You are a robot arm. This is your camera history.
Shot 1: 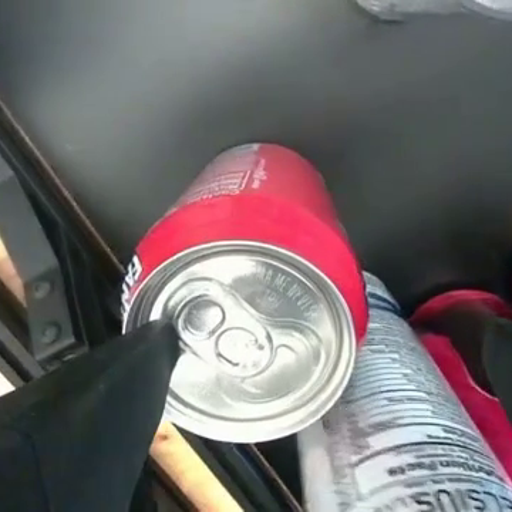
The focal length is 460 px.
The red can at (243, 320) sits 101 millimeters from the camera.
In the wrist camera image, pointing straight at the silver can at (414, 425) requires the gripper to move down.
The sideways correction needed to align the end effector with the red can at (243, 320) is 19 millimeters to the left.
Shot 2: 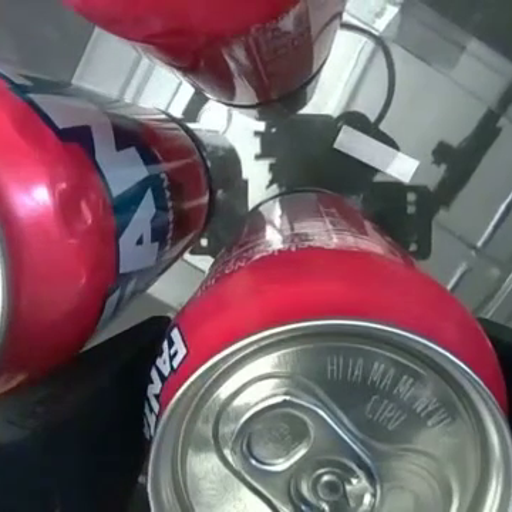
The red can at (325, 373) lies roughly 45 millimeters from the fingertips.
